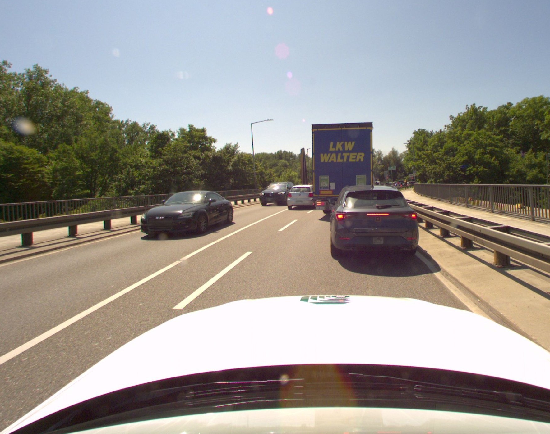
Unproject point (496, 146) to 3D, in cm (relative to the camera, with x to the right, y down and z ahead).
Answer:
(3542, -1090, 4259)

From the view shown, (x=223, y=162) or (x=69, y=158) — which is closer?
(x=223, y=162)

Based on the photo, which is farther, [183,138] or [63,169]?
[63,169]

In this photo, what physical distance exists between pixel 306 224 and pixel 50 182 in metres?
41.5

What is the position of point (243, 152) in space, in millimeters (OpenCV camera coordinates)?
(-3458, -7447, 35284)

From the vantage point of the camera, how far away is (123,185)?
39675 mm

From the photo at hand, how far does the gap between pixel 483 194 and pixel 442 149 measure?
131ft

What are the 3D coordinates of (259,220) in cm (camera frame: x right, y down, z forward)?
(-56, 13, 1291)

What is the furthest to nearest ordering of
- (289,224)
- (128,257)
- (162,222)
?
1. (289,224)
2. (162,222)
3. (128,257)

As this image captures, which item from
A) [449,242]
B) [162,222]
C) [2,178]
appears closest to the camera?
[449,242]

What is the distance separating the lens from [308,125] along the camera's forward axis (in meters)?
12.3

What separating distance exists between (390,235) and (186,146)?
108ft

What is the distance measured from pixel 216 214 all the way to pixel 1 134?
45.8 meters

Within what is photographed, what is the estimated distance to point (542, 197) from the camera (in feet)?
22.4

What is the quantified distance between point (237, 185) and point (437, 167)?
28151 mm

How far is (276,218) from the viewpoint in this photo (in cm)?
1352

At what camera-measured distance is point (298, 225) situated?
10.8m

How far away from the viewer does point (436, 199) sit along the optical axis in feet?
58.9

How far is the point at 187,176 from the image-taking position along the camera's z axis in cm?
3185

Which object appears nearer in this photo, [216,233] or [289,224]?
[216,233]

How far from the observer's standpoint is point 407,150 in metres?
56.1

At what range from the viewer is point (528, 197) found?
292 inches

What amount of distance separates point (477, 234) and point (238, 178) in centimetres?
3057
